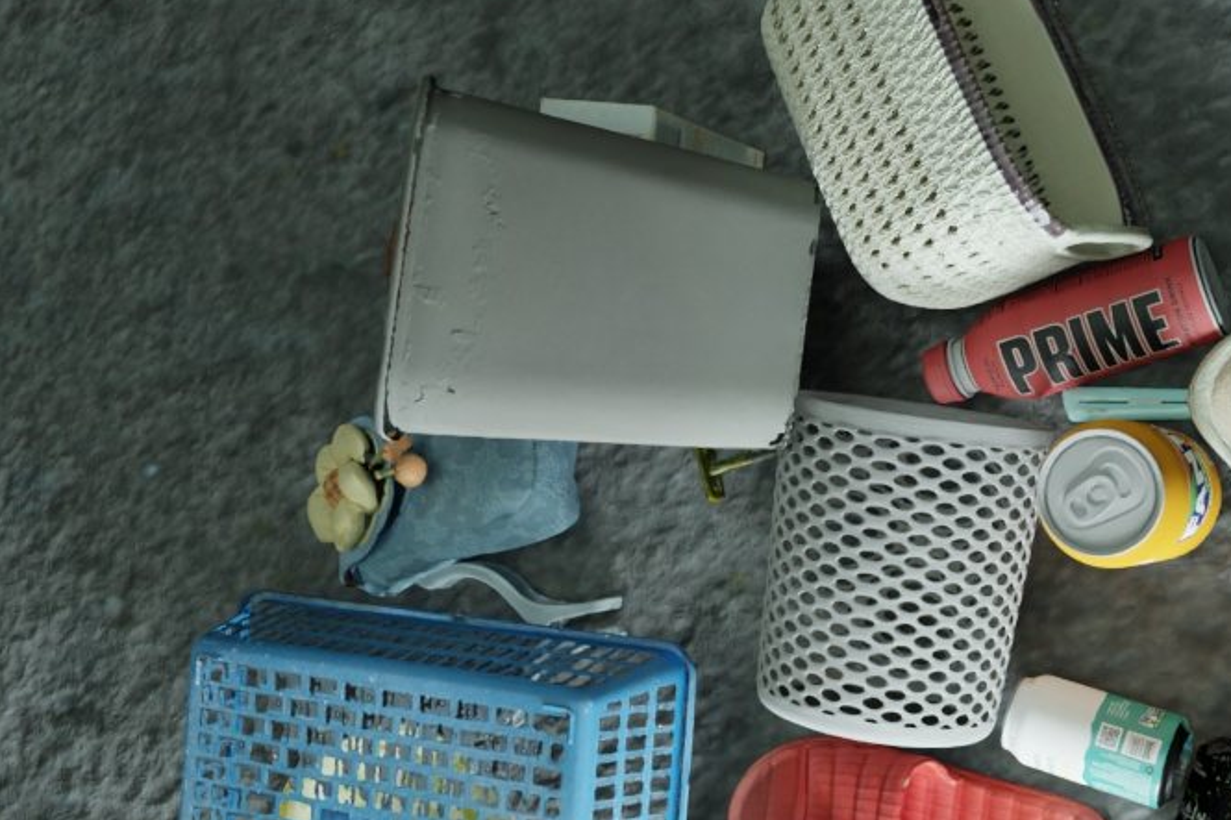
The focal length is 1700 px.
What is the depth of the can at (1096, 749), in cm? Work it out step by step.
Edge pixels: (1006, 710), (1182, 766)
Real span across the line of sight ≈ 10.7 cm
Span in the image = √((1182 − 1006)² + (766 − 710)²) = 185 px
Distance from the camera = focal length × real span / span in the image = 1700 × 10.7 / 185 = 98.3 cm
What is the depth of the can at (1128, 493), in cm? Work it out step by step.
Edge pixels: (1036, 493), (1221, 493)
Real span across the line of sight ≈ 10.2 cm
Span in the image = 1221 − 1036 = 185 px
Distance from the camera = focal length × real span / span in the image = 1700 × 10.2 / 185 = 93.7 cm
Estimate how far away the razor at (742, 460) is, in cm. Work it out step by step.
Edge pixels: (695, 458), (834, 425)
Real span across the line of sight ≈ 9.3 cm
Span in the image = √((834 − 695)² + (458 − 425)²) = 143 px
Distance from the camera = focal length × real span / span in the image = 1700 × 9.3 / 143 = 110.6 cm
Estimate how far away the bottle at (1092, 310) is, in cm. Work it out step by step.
Edge pixels: (923, 378), (1218, 281)
Real span across the line of sight ≈ 18.3 cm
Span in the image = √((1218 − 923)² + (378 − 281)²) = 311 px
Distance from the camera = focal length × real span / span in the image = 1700 × 18.3 / 311 = 100.0 cm
